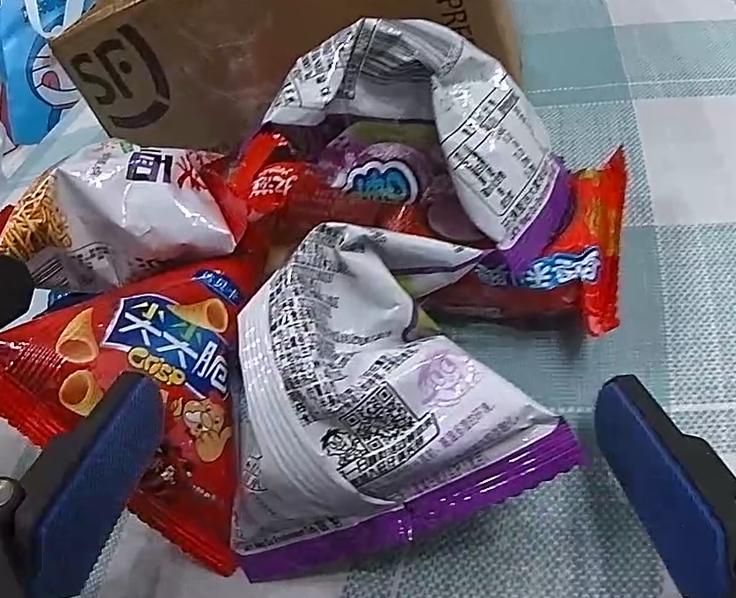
Between the spot at <695, 577> and the spot at <725, 346>, the one lying at greater depth is the spot at <725, 346>.
Between the spot at <530, 541> and the spot at <147, 76>, the one lying at greater depth is the spot at <147, 76>.
Between the spot at <46, 54> and the spot at <599, 561>, the one lying at greater depth is the spot at <46, 54>.
In this image, the depth of the spot at <127, 455> is roughly 99mm.
